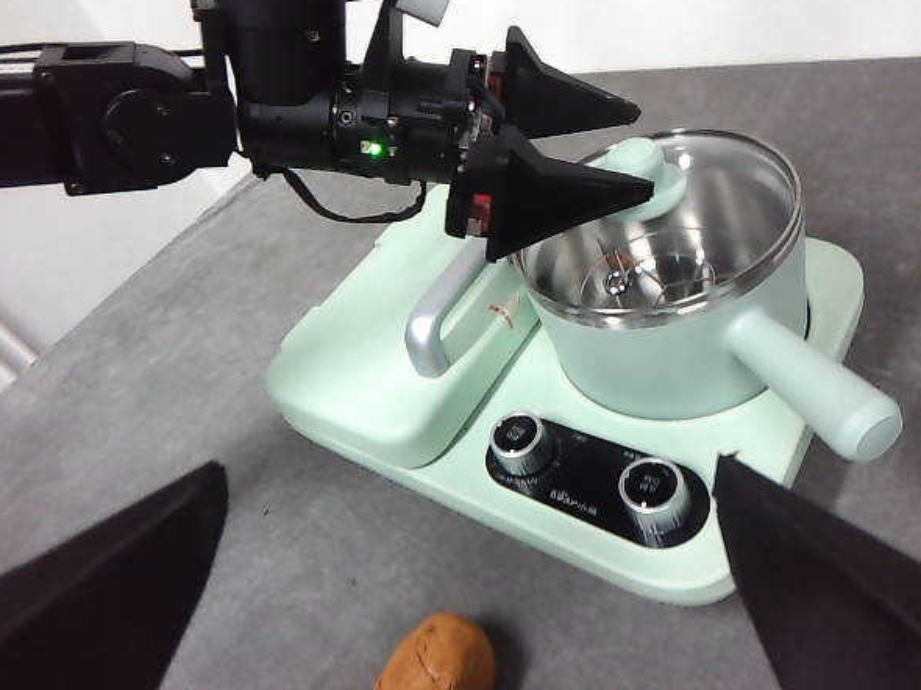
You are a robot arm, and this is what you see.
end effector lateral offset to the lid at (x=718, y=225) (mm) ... right by 142
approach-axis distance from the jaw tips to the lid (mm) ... 290
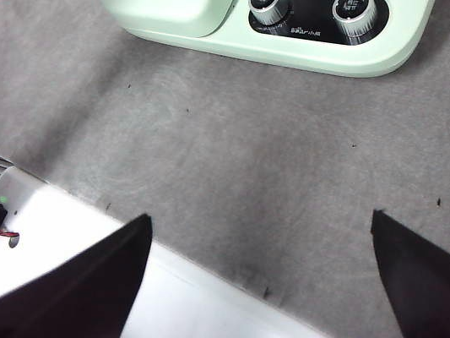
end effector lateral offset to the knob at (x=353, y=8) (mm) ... right by 74
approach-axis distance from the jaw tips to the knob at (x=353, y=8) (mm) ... 217
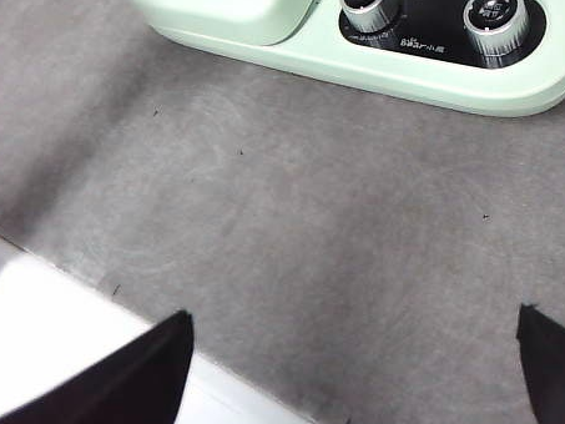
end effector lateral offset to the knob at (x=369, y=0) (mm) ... right by 10
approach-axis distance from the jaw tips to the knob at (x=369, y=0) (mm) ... 263
